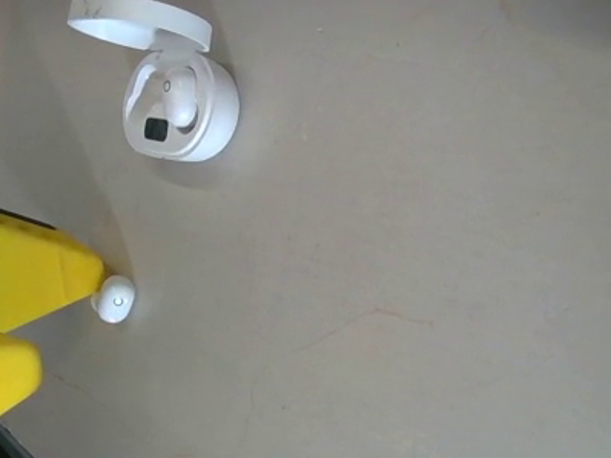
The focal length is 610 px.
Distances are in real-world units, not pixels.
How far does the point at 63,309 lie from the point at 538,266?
0.807 feet

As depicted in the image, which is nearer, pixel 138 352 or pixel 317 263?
pixel 317 263

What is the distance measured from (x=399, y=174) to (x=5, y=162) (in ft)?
0.94

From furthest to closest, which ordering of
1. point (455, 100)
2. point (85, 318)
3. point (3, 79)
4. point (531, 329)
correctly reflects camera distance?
point (3, 79) > point (85, 318) > point (455, 100) > point (531, 329)

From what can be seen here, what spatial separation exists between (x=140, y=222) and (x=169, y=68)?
72 millimetres

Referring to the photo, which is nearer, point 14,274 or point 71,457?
point 14,274

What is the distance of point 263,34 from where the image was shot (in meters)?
0.23

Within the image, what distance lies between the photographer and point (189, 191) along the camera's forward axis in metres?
0.25

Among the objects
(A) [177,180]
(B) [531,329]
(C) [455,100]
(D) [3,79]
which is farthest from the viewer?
(D) [3,79]

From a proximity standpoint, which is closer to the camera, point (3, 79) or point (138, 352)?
point (138, 352)

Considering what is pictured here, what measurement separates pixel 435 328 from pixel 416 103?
0.214 ft

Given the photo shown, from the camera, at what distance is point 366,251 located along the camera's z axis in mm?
188

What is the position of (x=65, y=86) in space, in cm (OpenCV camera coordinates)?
(-12.9, -7.6, 32.6)

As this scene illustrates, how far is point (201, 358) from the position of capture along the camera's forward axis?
235 millimetres

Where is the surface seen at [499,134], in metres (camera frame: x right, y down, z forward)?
(0.051, -0.025, 0.163)

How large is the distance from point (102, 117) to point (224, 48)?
0.09m

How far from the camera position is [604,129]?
0.15m

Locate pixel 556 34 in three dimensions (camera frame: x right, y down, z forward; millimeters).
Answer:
(62, -48, 156)

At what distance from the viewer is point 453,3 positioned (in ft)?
0.58

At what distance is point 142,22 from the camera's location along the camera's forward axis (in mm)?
198

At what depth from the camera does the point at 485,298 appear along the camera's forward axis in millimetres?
161

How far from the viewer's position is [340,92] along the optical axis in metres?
0.20

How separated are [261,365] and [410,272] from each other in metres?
0.07
